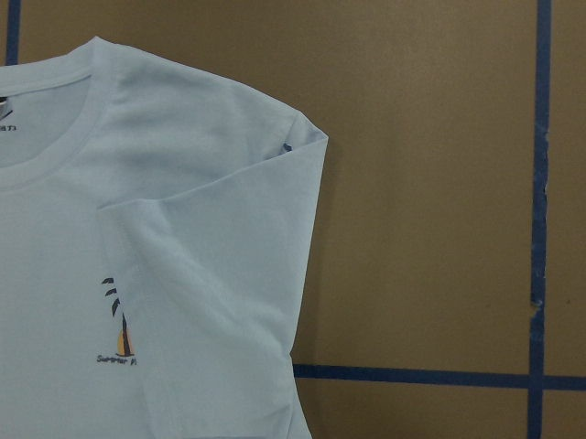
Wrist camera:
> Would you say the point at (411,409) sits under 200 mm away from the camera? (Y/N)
N
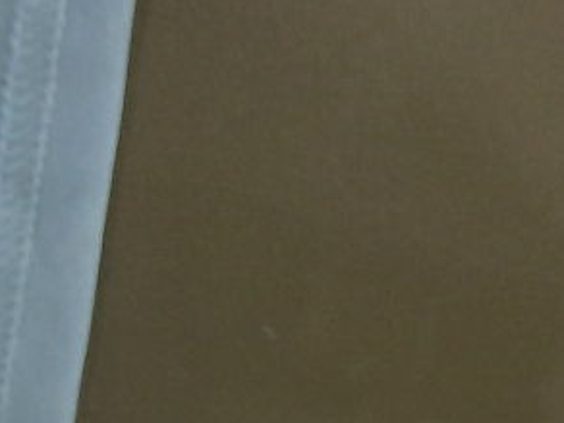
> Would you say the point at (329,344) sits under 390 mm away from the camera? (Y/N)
Y
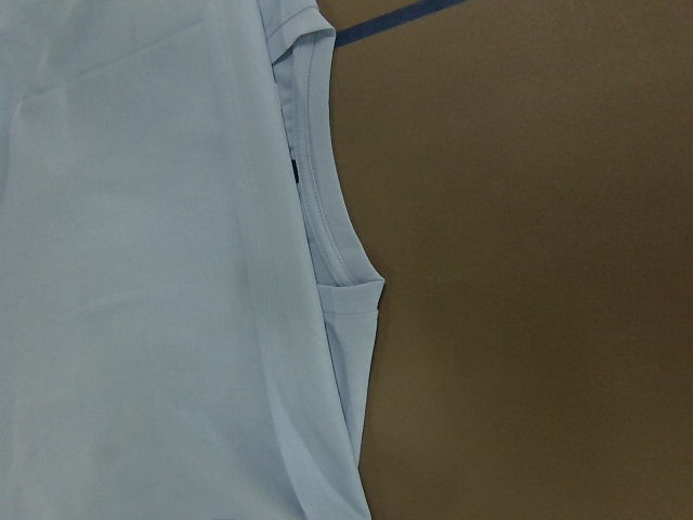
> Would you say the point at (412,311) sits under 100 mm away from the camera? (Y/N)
N
